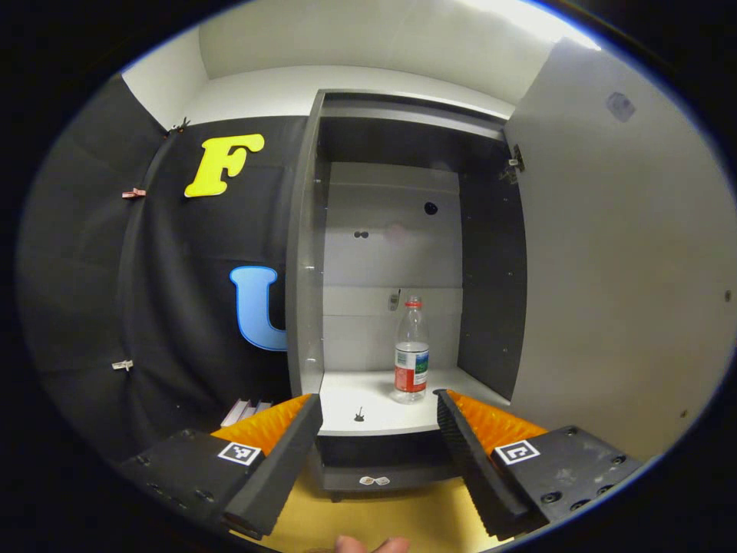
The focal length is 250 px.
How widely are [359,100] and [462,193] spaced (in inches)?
15.64

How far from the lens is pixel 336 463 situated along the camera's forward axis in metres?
0.392

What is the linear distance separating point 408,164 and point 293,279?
502mm

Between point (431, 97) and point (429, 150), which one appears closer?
point (431, 97)

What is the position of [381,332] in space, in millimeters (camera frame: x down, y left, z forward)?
(156, -32, 584)

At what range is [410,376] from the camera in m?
0.402

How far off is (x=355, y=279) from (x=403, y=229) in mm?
189

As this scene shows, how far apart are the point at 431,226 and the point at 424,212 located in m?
0.049

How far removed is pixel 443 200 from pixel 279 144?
636mm

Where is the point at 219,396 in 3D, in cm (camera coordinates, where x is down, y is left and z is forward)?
(47.7, 53.4, 65.2)

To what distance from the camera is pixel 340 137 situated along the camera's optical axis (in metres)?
0.433

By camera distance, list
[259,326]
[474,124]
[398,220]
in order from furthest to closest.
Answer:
[259,326], [398,220], [474,124]

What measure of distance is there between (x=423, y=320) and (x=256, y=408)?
0.466 meters

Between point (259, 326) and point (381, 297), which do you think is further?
point (259, 326)

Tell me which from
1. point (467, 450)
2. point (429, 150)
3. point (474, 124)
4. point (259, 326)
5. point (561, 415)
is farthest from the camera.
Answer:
point (259, 326)

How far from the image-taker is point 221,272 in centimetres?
68.4

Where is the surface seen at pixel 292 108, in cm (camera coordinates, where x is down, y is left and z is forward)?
(-81.5, 33.5, 78.0)

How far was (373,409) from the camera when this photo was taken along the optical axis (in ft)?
1.259

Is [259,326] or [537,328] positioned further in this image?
[259,326]

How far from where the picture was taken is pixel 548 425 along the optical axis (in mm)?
223

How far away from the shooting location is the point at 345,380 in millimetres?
521

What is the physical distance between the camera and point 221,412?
64.8cm

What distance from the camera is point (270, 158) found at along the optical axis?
0.738 meters
